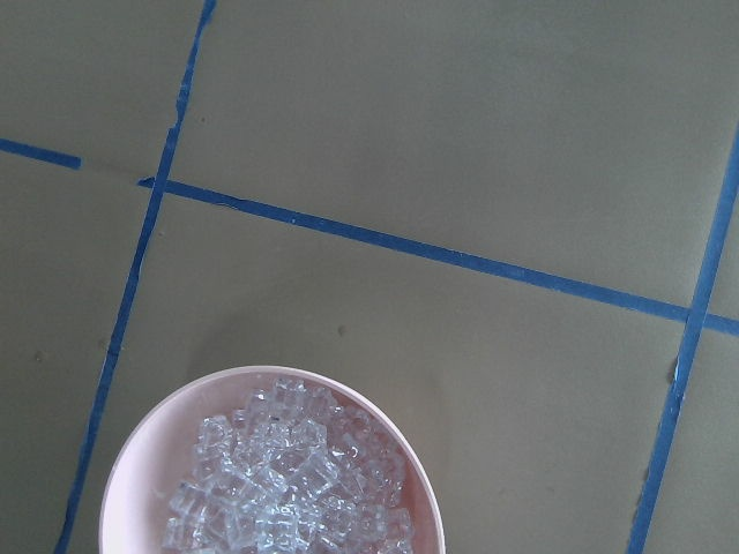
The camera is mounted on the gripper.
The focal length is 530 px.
**Estimate, in the real 3D scene, the distance from the surface at <297, 447> to the surface at <54, 360>. No need to be exact. Don't use digits.**
Twenty-two centimetres

**Which has the larger distance to the camera, the surface at <174, 492> or the surface at <54, 360>?**
The surface at <54, 360>

**Compare the depth of the surface at <297, 447> and the surface at <71, 182>. Which is farther?**
The surface at <71, 182>

**Work out how far the surface at <357, 163> is from the camera's viewpoint. No need to be exact. Don't use digits.**
Forty centimetres

